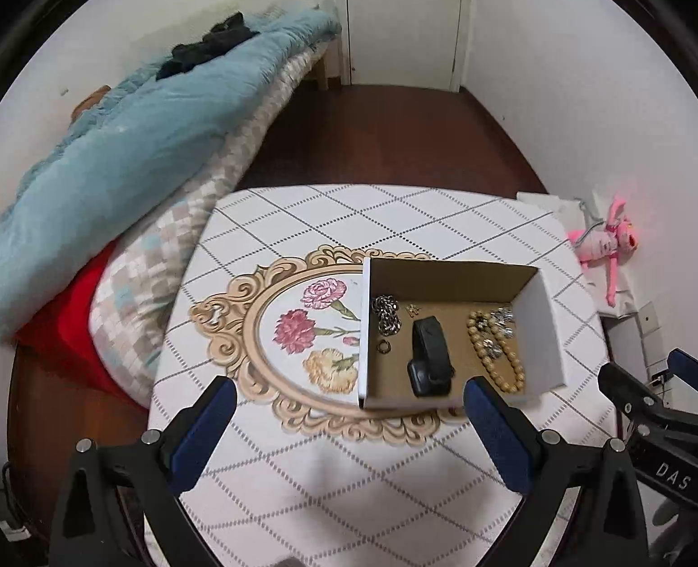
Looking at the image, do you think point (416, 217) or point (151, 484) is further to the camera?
point (416, 217)

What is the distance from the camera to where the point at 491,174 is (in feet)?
3.699

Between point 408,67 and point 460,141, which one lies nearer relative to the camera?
point 460,141

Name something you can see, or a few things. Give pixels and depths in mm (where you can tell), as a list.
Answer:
- small ring (383, 347)
- flower medallion (310, 334): 279 mm
- black wristband (430, 356): 210 mm
- wooden bead bracelet (498, 356)
- table (346, 487): 199 mm
- blue blanket (121, 140)

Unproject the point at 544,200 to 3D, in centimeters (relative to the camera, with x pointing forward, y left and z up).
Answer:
(71.5, -64.1, 28.1)

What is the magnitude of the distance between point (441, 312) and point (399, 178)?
940 mm

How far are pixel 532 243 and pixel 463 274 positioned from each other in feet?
0.616

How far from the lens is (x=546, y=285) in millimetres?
223

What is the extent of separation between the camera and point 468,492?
0.187 m

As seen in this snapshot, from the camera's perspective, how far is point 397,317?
0.281 meters

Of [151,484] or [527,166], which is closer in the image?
[151,484]

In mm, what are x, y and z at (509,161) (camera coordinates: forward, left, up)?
(1201, -858, 663)

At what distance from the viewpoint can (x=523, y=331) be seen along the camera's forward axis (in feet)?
0.845

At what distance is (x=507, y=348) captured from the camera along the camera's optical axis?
9.97 inches

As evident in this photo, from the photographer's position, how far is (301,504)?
0.190m

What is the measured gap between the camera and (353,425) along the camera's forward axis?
0.755 ft

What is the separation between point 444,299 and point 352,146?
1172 millimetres

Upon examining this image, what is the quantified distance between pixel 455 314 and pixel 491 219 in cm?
17.5
